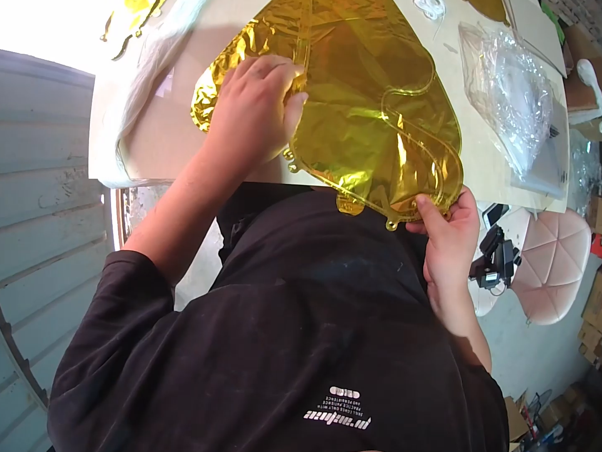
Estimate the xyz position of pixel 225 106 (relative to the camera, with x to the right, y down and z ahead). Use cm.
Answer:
(-8.2, -13.2, 25.2)

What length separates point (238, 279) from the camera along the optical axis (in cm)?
32.1

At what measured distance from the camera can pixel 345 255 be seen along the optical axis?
304 mm

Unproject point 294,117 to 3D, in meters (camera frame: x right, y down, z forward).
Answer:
(-0.005, -0.129, 0.288)

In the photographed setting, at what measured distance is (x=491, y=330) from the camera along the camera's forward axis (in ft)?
4.031

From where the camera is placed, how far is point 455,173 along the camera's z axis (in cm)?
29.5

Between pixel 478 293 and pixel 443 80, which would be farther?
pixel 478 293

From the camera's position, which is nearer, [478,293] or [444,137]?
[444,137]

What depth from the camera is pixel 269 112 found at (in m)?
0.248

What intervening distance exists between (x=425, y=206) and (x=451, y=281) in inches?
4.03

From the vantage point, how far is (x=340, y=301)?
26.4 cm

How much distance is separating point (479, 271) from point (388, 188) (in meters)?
0.651

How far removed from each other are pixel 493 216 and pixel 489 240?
0.370 m

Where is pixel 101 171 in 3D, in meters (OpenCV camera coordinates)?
(-0.350, -0.093, 0.341)

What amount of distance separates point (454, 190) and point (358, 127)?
6.18 inches

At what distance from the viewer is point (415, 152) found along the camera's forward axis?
0.317 metres

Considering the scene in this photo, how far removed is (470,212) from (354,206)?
0.164 meters

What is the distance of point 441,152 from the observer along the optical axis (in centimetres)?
30.2

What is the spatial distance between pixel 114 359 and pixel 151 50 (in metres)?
0.419

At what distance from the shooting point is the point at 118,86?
0.304m
